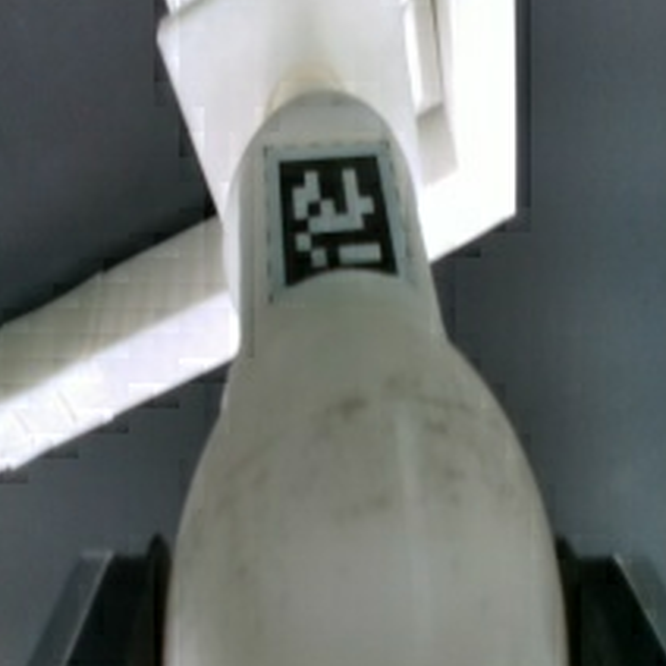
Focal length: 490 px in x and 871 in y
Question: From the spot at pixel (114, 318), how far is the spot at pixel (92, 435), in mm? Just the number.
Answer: 75

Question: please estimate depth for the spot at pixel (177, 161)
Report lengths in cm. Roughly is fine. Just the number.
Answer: 20

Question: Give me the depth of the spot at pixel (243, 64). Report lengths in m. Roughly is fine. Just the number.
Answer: 0.13

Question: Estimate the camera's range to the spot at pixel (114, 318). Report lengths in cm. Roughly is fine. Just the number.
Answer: 20

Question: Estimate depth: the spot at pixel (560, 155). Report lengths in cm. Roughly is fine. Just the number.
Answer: 22

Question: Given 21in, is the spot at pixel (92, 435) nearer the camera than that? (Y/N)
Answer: Y.

